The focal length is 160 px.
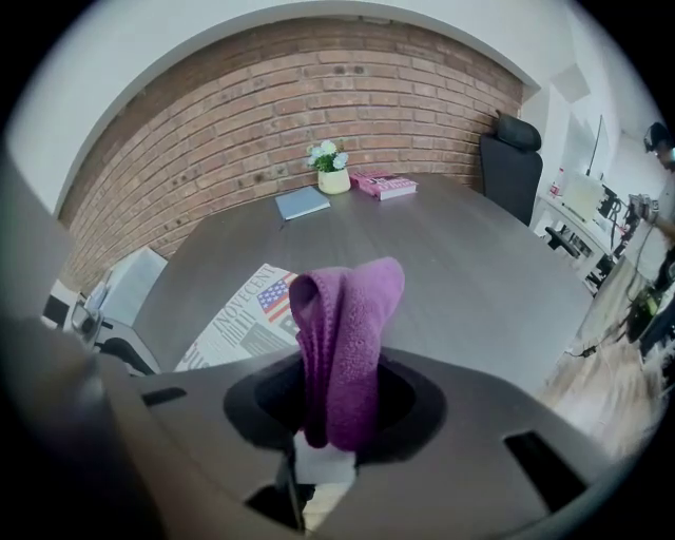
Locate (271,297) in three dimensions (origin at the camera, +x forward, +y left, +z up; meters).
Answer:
(0.213, 0.092, -0.043)

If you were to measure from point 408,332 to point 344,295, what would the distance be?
14.9 centimetres

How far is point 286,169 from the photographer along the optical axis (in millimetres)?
577

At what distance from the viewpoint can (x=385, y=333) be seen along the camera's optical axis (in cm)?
19.3

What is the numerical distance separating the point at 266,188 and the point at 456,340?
0.776 m

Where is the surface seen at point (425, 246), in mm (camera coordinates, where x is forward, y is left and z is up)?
(298, -181, 43)

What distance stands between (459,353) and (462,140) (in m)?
0.968

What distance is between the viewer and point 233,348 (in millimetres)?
164

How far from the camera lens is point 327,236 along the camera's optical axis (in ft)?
1.176

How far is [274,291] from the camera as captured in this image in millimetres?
220

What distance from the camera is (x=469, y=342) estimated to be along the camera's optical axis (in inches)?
6.37

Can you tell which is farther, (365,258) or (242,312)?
(365,258)

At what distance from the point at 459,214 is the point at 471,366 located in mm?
402

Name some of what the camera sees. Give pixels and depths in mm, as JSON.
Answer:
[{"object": "purple fleece cloth", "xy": [343, 328], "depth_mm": 78}]

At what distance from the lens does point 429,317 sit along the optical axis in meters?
0.197

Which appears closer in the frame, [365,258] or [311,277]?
[311,277]

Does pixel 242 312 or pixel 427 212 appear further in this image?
pixel 427 212

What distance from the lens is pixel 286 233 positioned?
39.3cm
